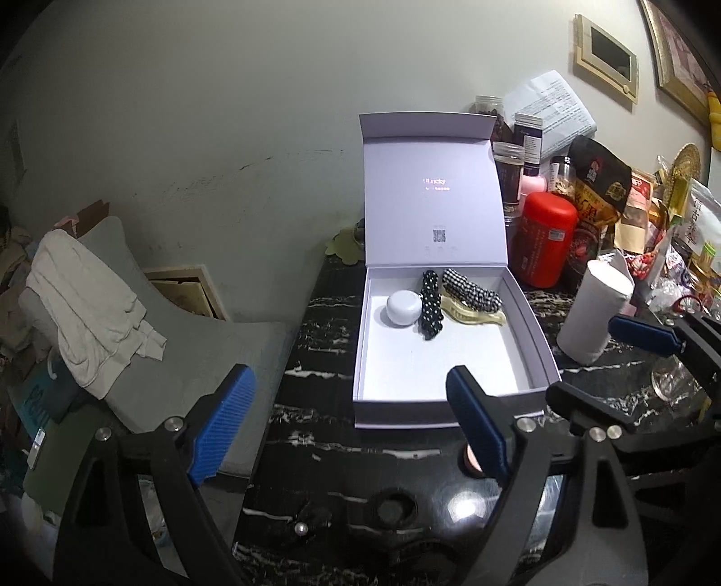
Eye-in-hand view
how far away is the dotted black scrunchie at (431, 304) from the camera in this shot Approximately 371 millimeters
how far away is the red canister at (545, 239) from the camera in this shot Approximately 359 millimeters
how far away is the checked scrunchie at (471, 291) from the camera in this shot Approximately 353 millimeters
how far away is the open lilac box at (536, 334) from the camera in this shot Approximately 282 millimeters
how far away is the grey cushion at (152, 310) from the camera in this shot Approximately 688 millimeters
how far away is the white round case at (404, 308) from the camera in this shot Approximately 366 millimeters
